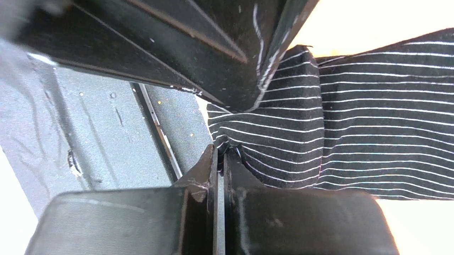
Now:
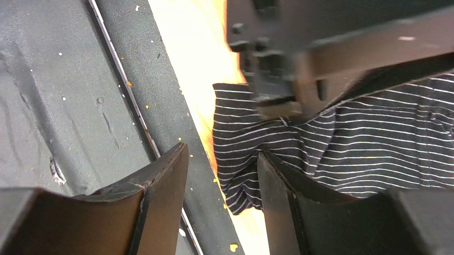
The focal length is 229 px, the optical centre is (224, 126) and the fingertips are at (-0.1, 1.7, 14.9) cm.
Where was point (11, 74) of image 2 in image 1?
[37, 72]
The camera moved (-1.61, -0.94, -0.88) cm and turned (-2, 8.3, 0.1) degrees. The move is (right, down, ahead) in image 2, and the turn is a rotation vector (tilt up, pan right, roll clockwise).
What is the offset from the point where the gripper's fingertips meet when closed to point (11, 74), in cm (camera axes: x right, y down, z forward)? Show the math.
Same point in image 1: (37, 72)
Lens distortion: small
With the camera's turn undone = (37, 72) rotated by (2, -8.3, -0.1) degrees = (-29, 55)
Shift in x = -29 - 11 = -40 px
Pixels from centre = -29 - 224 = -253 px
Depth = (focal length × move right - pixels from centre × move ahead) / shift = (229 × (-1.61) - (-253) × (-0.88)) / (-40) = (-368.69 - 222.64) / (-40) = -591.33 / (-40) = 14.8 cm
Right of the camera = (x - centre x) × depth / focal length = (11 - 224) × 14.8 / 229 = -13.8 cm
Down from the camera = (y - centre y) × depth / focal length = (74 - 126) × 14.8 / 229 = -3.4 cm
Offset = (right, down, depth) - fingertips = (-13.8, -3.4, 14.8) - (-0.1, 1.7, 14.9) = (-13.7, -5.1, -0.1) cm
Between the fingers? no
